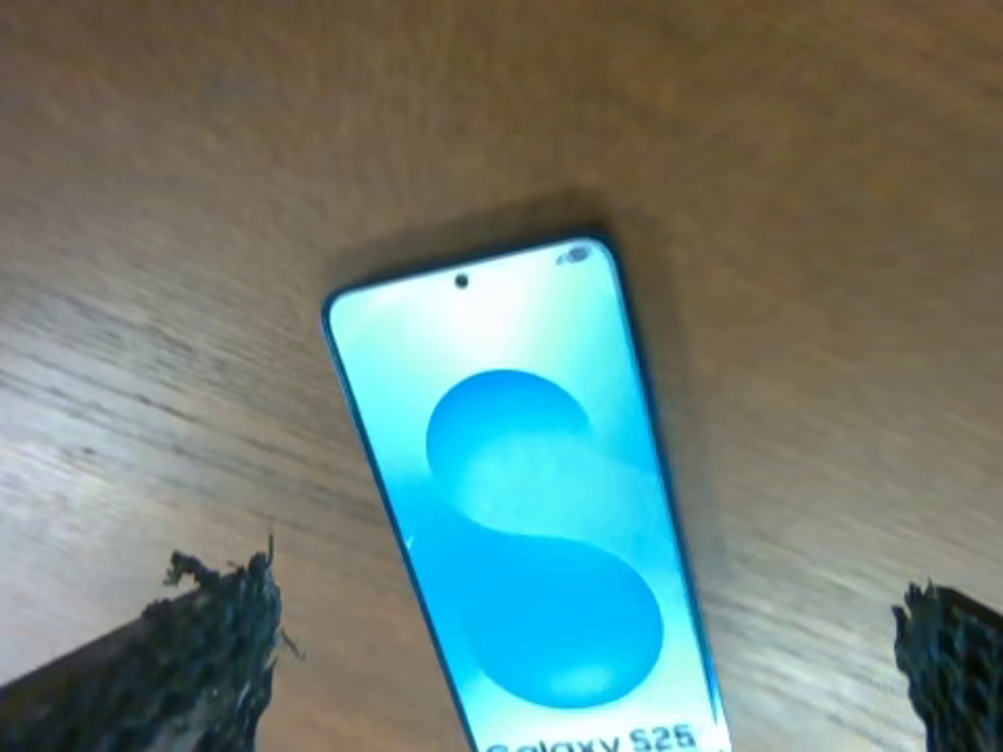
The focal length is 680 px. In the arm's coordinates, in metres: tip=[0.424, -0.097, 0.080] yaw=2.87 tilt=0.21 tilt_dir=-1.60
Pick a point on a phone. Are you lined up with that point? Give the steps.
Phone: pixel (487, 362)
Where the gripper would land: (615, 429)
Error right in the image ≈ -0.034 m
Error up in the image ≈ 0.017 m
Image right, in the arm's axes = (cos(yaw), sin(yaw)) = (cos(2.87), sin(2.87)) = (-0.963, 0.268)
Image up, in the arm's axes = (-sin(yaw), cos(yaw)) = (-0.268, -0.963)
Move = error right × image right + error up × image up = -0.034 × (-0.963, 0.268) + 0.017 × (-0.268, -0.963) = (0.028, -0.025) m
New position = tip + move = (0.424, -0.097) + (0.028, -0.025) = (0.452, -0.122) m
Length of the move = √(0.028² + (-0.025)²) = 0.038 m
Lined up (within 0.02 m)? 0.038 ≥ 0.02, so no
